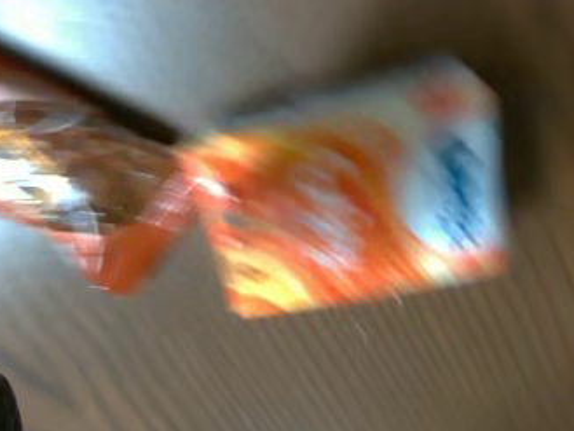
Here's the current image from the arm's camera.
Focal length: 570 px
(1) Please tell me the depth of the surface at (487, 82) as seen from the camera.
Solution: Roughly 6 in
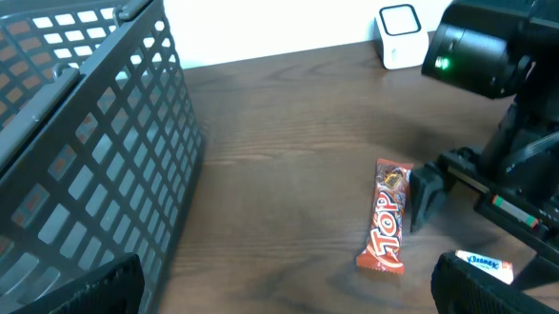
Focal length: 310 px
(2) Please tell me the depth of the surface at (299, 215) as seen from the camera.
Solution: Roughly 17 in
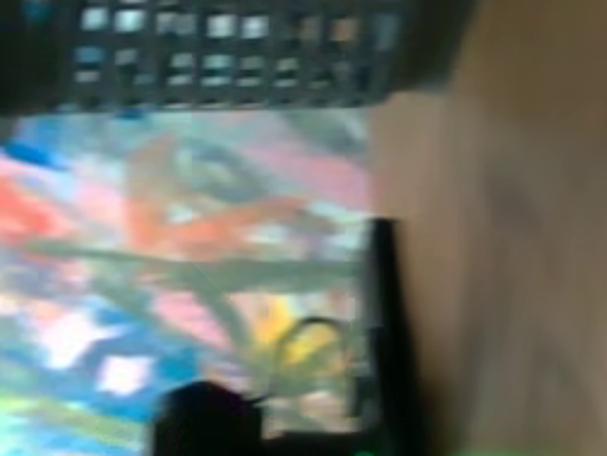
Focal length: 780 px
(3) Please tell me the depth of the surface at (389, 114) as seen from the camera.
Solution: Roughly 26 in
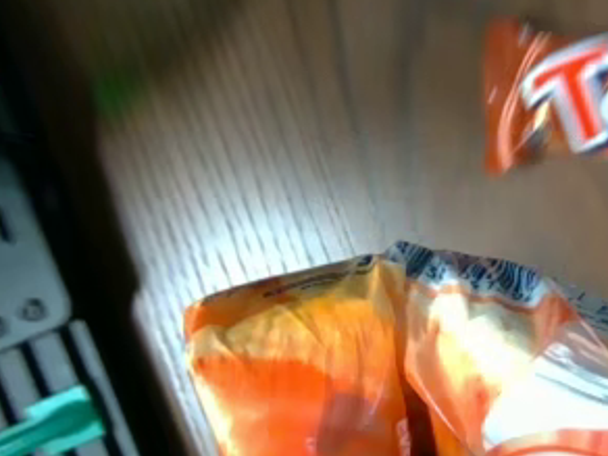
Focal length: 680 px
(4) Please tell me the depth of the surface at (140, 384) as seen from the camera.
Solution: Roughly 12 in
